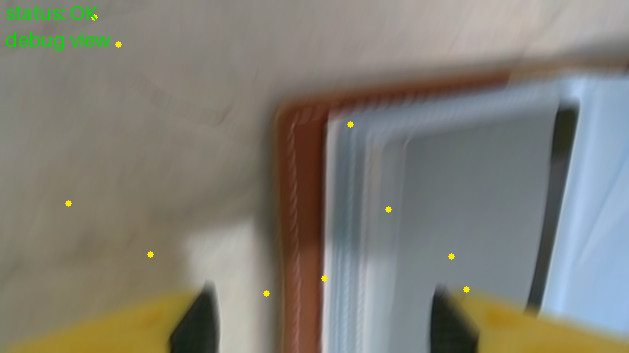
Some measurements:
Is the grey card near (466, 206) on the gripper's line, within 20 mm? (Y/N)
N
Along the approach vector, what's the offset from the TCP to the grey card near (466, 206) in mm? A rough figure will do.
Roughly 27 mm
